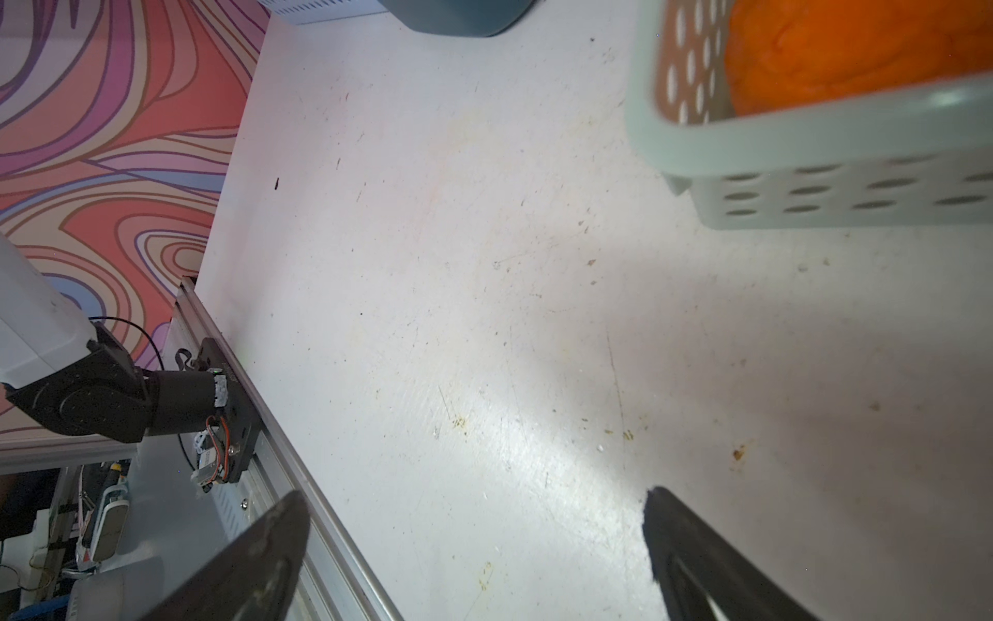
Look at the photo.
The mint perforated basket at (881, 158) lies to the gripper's right.
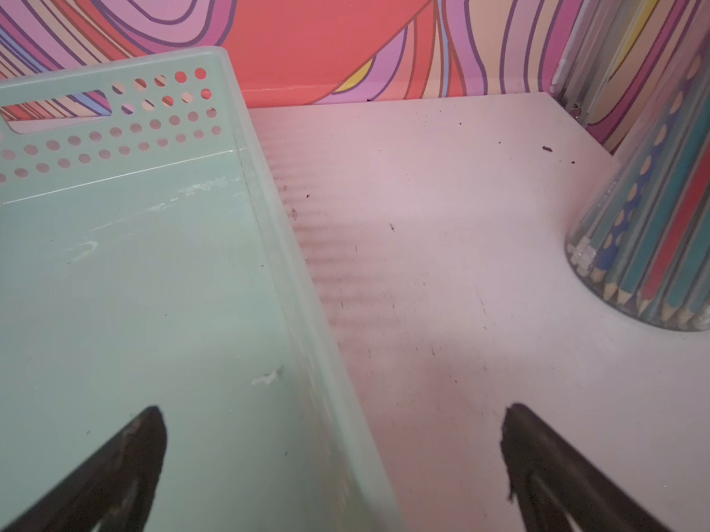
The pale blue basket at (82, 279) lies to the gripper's left.
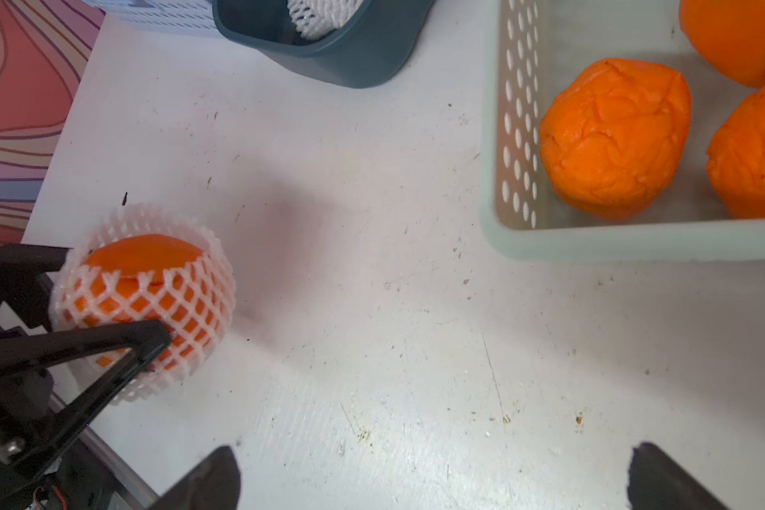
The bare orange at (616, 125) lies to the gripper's right.
